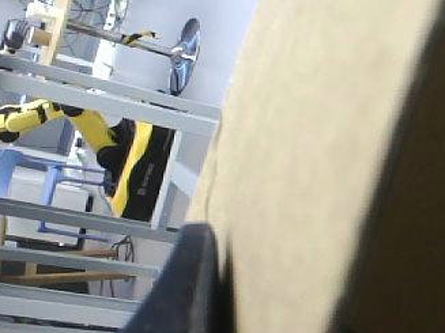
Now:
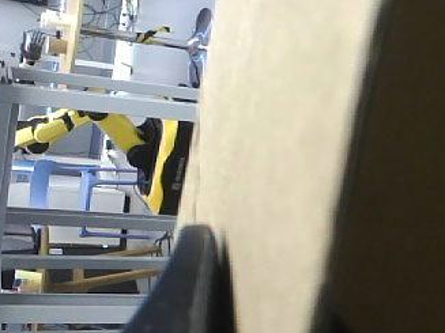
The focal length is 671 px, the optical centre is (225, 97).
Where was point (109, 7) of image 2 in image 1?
[97, 6]
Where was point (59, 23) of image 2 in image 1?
[45, 15]
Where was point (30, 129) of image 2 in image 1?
[3, 117]
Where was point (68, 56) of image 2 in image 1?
[50, 49]
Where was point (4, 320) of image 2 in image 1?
out of view
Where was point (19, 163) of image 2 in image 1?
out of view
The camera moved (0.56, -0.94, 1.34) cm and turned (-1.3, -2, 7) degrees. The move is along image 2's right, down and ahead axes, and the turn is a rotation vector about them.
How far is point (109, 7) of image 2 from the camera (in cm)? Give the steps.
Match in image 1: (97, 6)
Lens distortion: small
Without the rotation = (97, 6) rotated by (1.3, 2, -7) degrees = (110, 6)
Shift in x = 110 - 109 = 1 px, too small to triangulate
Estimated depth ≈ 578.7 cm
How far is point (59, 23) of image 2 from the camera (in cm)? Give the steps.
Match in image 1: (45, 15)
Lens distortion: small
Without the rotation = (45, 15) rotated by (1.3, 2, -7) degrees = (60, 21)
Shift in y = 21 - 23 = -2 px, too small to triangulate
Estimated depth ≈ 547.0 cm
